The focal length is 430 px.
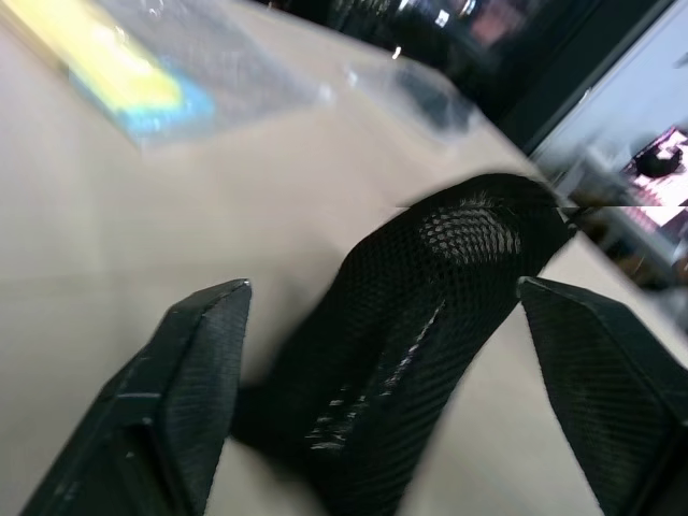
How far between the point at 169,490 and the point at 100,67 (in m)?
0.284

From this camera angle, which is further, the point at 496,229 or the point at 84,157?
the point at 84,157

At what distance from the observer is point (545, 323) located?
9.1 cm

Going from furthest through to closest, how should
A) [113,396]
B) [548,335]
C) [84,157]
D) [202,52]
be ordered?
[202,52]
[84,157]
[548,335]
[113,396]

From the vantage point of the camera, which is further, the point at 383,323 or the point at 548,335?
the point at 383,323

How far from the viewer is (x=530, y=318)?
0.328 feet

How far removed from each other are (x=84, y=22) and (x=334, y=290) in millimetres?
265

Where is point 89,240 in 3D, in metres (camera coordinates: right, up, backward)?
(-0.116, 0.008, -0.194)

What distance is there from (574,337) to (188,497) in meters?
0.071

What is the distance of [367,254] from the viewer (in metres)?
0.186

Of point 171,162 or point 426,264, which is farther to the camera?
point 171,162

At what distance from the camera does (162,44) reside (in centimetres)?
34.0

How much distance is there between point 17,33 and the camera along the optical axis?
0.270 m

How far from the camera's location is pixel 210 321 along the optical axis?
0.250 ft

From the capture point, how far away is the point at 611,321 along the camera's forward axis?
0.234 ft

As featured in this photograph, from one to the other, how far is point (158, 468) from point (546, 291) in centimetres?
7.9

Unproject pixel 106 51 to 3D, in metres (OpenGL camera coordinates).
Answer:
(-0.156, 0.136, -0.280)

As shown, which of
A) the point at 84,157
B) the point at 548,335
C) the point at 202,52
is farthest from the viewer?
the point at 202,52

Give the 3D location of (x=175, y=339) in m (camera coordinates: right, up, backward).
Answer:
(-0.027, -0.013, -0.069)

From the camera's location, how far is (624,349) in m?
0.066

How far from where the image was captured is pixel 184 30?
1.239 feet

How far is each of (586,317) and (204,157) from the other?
0.256 meters

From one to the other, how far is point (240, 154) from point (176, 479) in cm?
26.7
